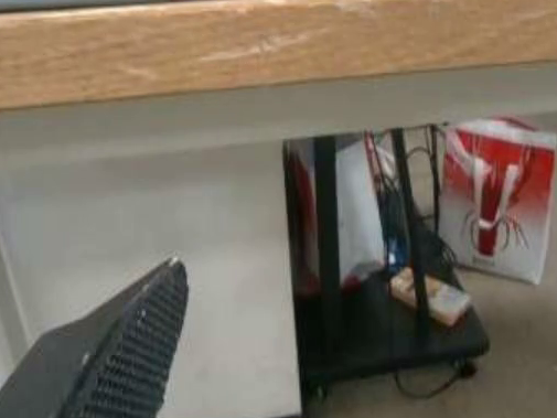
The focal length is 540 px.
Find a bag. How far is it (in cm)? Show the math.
Position in the image: (499, 164)
Edges: (441, 194), (550, 204)
Apparent span = √((550 - 441)² + (204 - 194)²) = 109 px
True span ≈ 29.3 cm
Depth = focal length × true span / apparent span = 540 × 29.3 / 109 = 145.2 cm
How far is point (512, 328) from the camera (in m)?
1.29
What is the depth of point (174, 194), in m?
0.89
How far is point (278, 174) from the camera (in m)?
0.91
